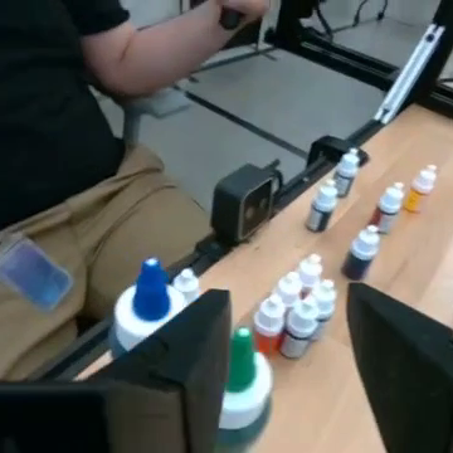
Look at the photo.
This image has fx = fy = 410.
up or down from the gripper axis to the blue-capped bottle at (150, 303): down
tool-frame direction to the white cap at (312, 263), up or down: down
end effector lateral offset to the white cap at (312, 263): 1.1 inches right
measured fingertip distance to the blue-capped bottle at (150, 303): 2.4 inches
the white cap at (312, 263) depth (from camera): 10.3 inches
